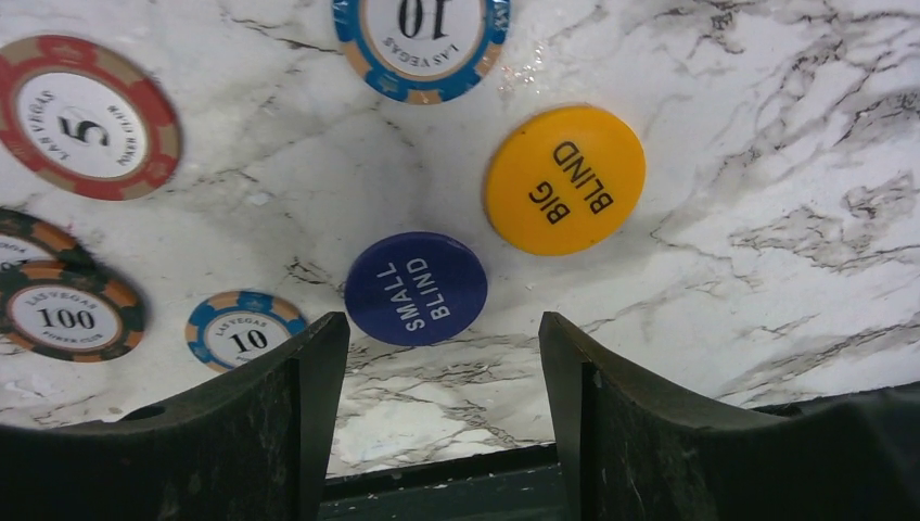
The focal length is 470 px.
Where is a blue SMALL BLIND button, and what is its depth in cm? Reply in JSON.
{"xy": [417, 288], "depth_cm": 15.6}
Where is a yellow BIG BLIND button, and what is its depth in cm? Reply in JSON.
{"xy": [564, 179], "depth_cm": 13.9}
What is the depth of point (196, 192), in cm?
12.9
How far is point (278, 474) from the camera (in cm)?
9.2
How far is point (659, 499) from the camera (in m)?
0.06
